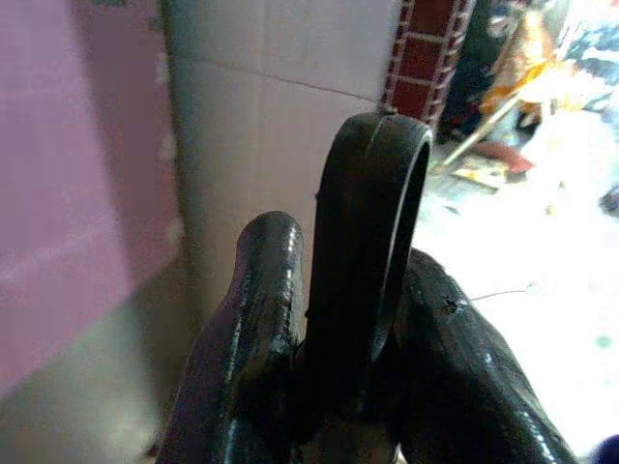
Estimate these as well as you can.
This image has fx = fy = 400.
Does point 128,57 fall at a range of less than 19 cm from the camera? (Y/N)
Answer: N
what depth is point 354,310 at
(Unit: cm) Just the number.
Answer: 6.1
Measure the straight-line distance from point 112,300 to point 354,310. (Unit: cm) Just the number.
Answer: 53.6
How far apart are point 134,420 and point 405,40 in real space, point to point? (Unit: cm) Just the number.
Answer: 72.3
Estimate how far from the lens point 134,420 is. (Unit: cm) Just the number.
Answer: 67.7
